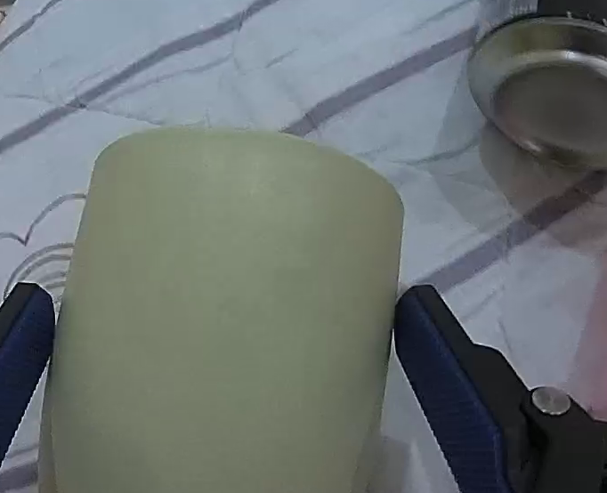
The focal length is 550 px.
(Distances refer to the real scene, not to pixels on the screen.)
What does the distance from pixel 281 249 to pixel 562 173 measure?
108mm

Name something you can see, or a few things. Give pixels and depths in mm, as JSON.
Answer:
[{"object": "pale green cup", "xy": [222, 369], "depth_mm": 93}, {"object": "black-and-blue can", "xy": [587, 22], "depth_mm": 110}]

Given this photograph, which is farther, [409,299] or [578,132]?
[578,132]

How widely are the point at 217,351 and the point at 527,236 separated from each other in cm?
10.4

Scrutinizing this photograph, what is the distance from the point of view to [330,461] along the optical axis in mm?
99

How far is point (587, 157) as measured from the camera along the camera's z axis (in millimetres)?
147

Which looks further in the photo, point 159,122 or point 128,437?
point 159,122

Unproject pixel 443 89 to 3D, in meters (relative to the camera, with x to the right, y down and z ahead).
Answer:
(0.048, -0.051, 0.176)

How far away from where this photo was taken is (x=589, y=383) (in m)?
0.138

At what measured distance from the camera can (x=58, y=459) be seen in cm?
9.6

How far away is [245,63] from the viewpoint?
7.63 inches

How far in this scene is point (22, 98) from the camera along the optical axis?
0.208 m

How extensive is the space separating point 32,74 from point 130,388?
17.9 centimetres

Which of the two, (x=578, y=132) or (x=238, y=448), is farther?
(x=578, y=132)

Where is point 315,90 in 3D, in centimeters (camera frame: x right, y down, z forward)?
(0.5, -5.3, 18.4)

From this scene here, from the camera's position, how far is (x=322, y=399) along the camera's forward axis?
99 millimetres

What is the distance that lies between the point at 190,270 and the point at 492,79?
96 mm

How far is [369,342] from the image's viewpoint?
0.358 feet
